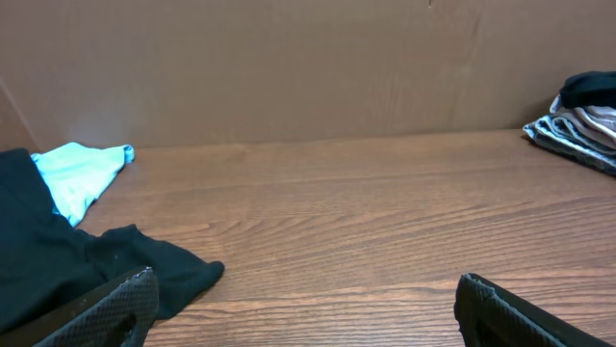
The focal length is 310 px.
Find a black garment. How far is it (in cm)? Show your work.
Location: (589, 90)
Edges: (587, 72), (588, 105)
Size in pixels = √((588 − 587)² + (105 − 72)²) = 33 px
Actual size ≈ 5.4 cm
Depth = focal length × actual size / size in pixels = 310 × 5.4 / 33 = 50.7 cm
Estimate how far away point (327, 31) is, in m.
0.517
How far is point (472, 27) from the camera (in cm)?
54.9
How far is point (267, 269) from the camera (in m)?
0.327
